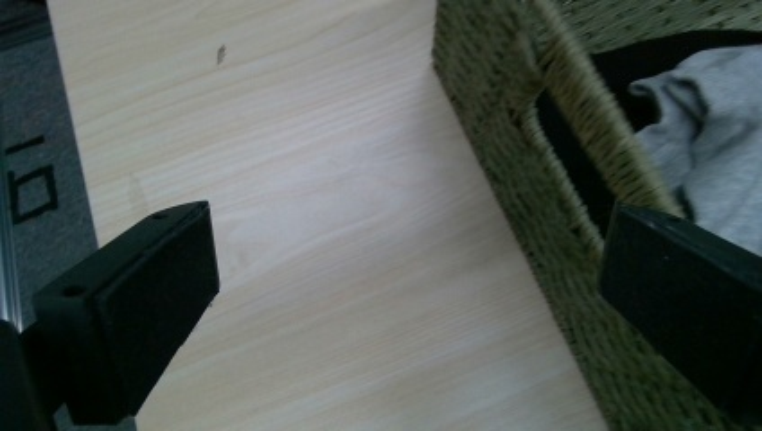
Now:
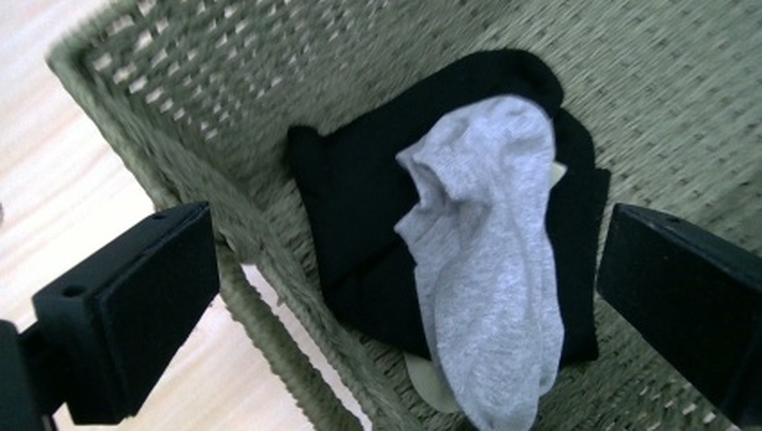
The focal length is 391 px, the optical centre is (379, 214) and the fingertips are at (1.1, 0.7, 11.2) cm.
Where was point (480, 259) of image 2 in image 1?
[746, 162]
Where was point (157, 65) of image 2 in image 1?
out of view
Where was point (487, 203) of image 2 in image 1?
[753, 121]
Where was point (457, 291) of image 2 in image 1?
[717, 185]
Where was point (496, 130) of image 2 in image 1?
out of view
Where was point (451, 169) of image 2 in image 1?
[719, 86]
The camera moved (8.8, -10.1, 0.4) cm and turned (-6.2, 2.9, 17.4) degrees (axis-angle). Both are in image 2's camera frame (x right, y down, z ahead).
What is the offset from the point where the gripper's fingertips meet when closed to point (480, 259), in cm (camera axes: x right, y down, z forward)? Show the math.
In image 1: (746, 162)
Lens distortion: small
Corrected for the turn = (746, 162) rotated by (6.2, -2.9, -17.4) degrees = (685, 17)
Shift in y = 17 - 259 = -242 px
Pixels from centre = 17 - 214 = -197 px
Depth = (focal length * move down - pixels from centre * move ahead) / shift = (391 * (-10.1) - (-197) * 0.4) / (-242) = (-3949.1 - (-78.8)) / (-242) = -3870.3 / (-242) = 16.0 cm
Right of the camera = (x - centre x) * depth / focal length = (480 - 379) * 16.0 / 391 = 4.1 cm
Down from the camera = (y - centre y) * depth / focal length = (259 - 214) * 16.0 / 391 = 1.8 cm
Offset = (right, down, depth) - fingertips = (4.1, 1.8, 16.0) - (1.1, 0.7, 11.2) = (3.0, 1.1, 4.8) cm
Would closing now pinch that exact spot? no
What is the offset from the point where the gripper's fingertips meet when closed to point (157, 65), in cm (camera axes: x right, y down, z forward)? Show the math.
In image 1: out of view, so can't triangulate
Estimated depth: about 15.8 cm
Right of the camera: about -9.1 cm
Down from the camera: about -6.1 cm
Offset = (right, down, depth) - fingertips = (-9.1, -6.1, 15.8) - (1.1, 0.7, 11.2) = (-10.2, -6.8, 4.6) cm
Would closing now pinch that exact spot? no
